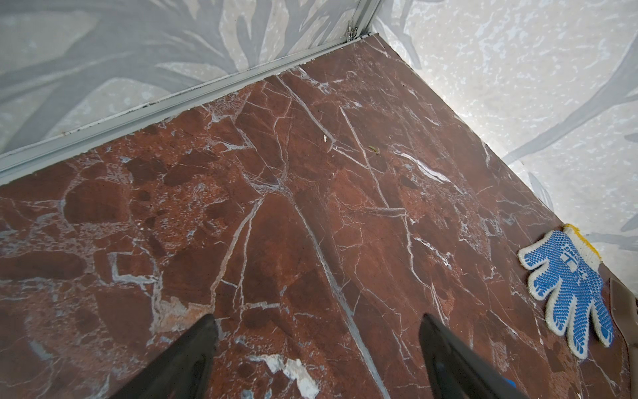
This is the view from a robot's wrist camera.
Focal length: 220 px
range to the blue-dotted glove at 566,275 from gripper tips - 17.5 inches
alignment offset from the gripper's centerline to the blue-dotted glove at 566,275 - right: 14.7 inches and down: 6.2 inches
